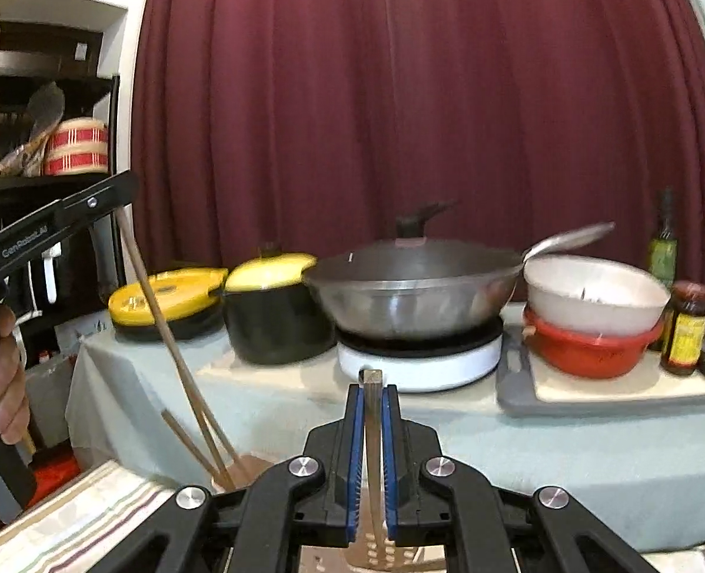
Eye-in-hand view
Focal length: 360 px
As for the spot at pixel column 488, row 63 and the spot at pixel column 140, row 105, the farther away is the spot at pixel column 140, row 105.
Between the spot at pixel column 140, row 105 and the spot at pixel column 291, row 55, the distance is 591 mm.
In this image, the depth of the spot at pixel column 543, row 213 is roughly 740 mm.
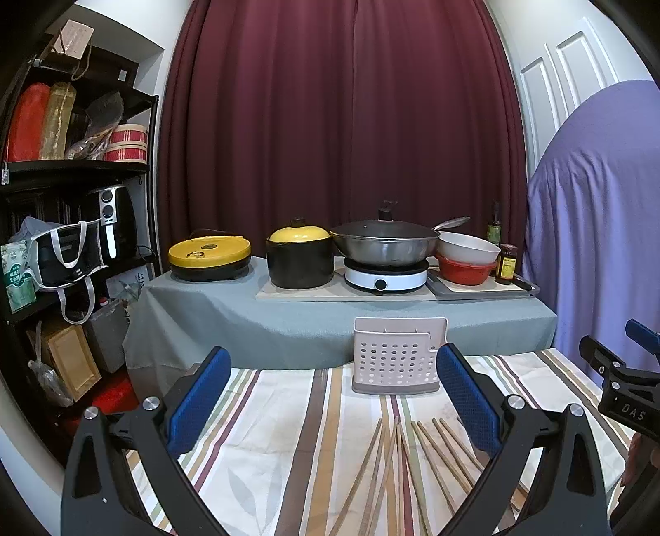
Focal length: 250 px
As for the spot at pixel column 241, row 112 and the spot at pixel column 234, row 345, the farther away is the spot at pixel column 241, row 112.
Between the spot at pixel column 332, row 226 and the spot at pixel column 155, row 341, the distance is 862 mm.
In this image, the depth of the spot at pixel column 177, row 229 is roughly 1030 mm.
